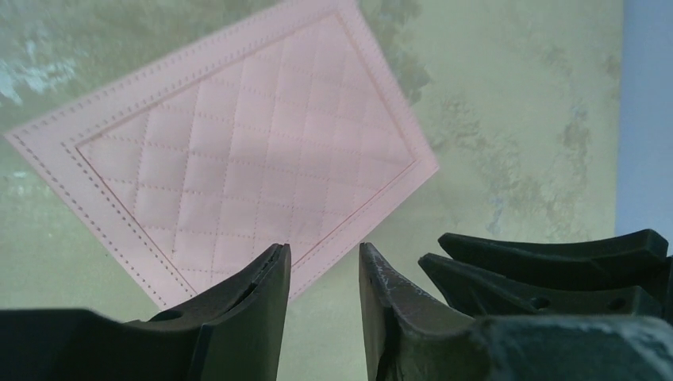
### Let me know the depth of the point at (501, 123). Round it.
roughly 49 cm

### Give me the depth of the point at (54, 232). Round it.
roughly 25 cm

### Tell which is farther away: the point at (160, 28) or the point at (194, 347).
the point at (160, 28)

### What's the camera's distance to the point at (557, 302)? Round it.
roughly 17 cm

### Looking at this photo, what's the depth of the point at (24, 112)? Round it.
roughly 25 cm

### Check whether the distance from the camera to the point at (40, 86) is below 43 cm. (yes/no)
yes

